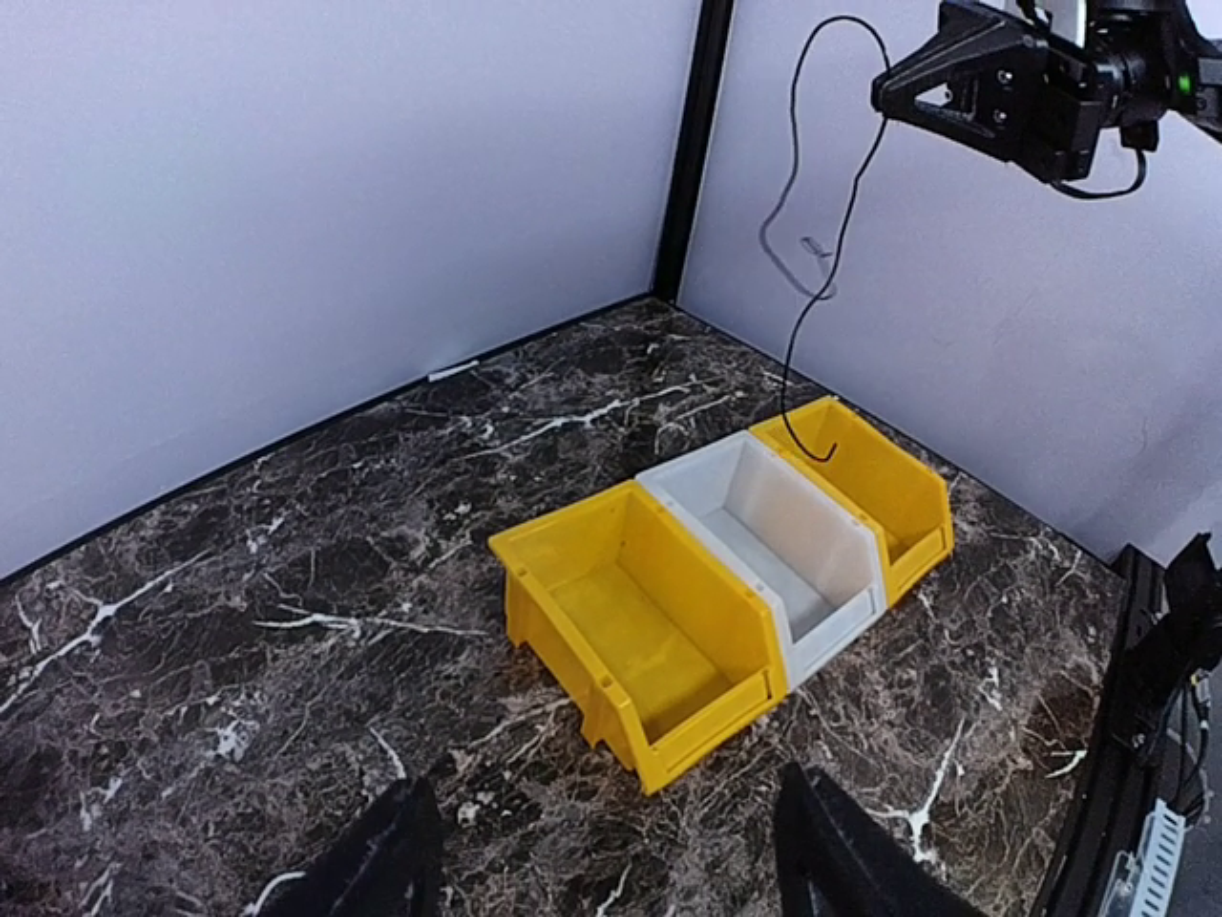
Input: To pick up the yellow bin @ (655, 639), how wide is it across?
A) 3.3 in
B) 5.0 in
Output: B
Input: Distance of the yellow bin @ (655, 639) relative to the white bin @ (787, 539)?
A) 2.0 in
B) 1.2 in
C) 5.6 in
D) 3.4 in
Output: C
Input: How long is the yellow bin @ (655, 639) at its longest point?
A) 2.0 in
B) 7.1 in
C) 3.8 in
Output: B
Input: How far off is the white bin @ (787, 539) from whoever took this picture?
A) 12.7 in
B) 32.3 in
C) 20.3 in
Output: C
